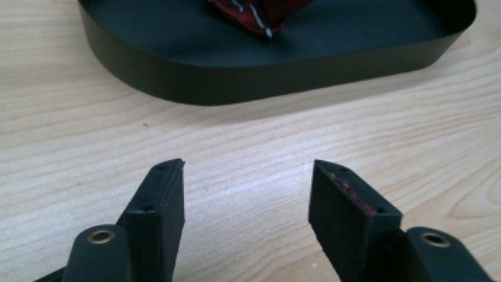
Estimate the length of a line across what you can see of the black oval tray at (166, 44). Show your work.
True size ≈ 23.7 cm
Edges: (94, 51), (443, 51)
Apparent size = 443 - 94 = 349 px
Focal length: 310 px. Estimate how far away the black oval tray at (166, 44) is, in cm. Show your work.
Depth = focal length · true size / apparent size = 310 · 23.7 / 349 = 21.1 cm
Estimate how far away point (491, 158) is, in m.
0.195
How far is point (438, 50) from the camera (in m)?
0.215
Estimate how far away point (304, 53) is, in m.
0.216
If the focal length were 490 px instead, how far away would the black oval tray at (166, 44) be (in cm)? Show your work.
Depth = focal length · true size / apparent size = 490 · 23.7 / 349 = 33.3 cm
